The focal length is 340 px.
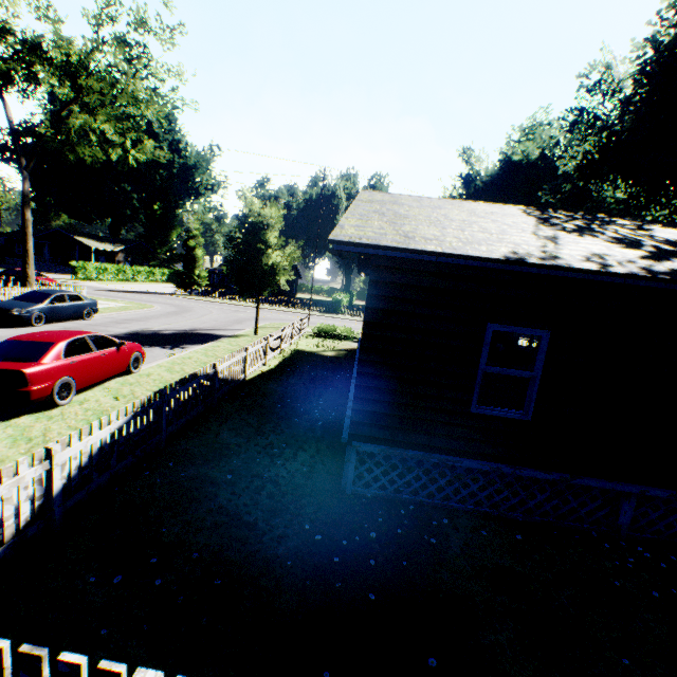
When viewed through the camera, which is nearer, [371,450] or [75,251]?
[371,450]

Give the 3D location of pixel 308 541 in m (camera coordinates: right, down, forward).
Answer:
(-0.46, 3.06, 5.12)

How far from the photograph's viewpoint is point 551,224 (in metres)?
7.43

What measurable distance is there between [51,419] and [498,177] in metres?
77.9

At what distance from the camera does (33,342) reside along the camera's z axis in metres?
8.28

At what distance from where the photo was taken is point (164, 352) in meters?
14.7

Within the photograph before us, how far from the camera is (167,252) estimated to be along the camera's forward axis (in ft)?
221

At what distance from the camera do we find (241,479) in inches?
255

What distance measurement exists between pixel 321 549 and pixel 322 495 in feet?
4.20

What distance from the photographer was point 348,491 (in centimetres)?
645

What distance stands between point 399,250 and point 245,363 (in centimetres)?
883

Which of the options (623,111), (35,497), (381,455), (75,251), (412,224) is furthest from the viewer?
(75,251)

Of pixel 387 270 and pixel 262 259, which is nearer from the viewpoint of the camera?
pixel 387 270

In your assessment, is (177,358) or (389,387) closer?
(389,387)

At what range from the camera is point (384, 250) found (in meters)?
4.51

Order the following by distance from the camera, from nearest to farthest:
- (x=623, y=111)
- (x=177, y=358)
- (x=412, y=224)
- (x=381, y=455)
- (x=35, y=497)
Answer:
(x=35, y=497)
(x=412, y=224)
(x=381, y=455)
(x=177, y=358)
(x=623, y=111)

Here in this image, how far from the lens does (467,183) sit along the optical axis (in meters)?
65.9

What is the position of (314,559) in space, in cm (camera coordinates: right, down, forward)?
(-34, 316, 486)

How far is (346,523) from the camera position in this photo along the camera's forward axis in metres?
5.66

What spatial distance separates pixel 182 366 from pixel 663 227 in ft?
50.1

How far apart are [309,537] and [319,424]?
4174 millimetres

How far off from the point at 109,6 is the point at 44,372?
26.0m

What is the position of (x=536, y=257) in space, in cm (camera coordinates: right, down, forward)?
(265, -108, 453)
